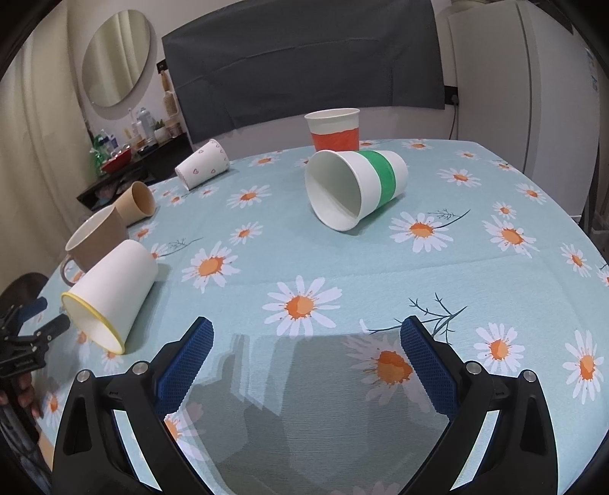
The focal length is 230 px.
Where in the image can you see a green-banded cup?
[358, 189]

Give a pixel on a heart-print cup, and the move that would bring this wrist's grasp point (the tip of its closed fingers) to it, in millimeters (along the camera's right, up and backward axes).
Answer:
(204, 164), offset (-180, 198, -247)

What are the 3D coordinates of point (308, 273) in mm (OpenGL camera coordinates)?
(4, -15, -185)

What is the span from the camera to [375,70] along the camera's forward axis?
67.9cm

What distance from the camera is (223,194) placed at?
0.342 m

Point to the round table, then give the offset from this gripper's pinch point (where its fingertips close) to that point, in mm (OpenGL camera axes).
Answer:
(475, 274), offset (134, 20, -19)

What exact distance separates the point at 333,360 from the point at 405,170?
0.193m

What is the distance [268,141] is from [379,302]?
3.164 feet

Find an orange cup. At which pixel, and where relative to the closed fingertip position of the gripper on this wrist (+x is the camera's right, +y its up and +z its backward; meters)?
(335, 129), offset (0.037, 0.185, -0.121)

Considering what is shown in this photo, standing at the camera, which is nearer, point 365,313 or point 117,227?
point 365,313

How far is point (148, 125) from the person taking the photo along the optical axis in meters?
0.836

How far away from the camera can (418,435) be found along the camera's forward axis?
8.2 cm

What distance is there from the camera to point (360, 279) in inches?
6.72

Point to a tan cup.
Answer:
(137, 200)

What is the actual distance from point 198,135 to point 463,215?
1103 millimetres

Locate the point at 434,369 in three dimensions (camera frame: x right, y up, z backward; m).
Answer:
(0.050, -0.044, -0.072)

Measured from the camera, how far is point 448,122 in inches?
30.18

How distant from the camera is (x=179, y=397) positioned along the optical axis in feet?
0.226

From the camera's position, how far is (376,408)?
0.327ft

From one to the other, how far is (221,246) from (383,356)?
0.614ft

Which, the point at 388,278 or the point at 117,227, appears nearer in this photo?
the point at 388,278

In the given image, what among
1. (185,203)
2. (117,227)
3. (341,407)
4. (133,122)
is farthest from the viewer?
(133,122)
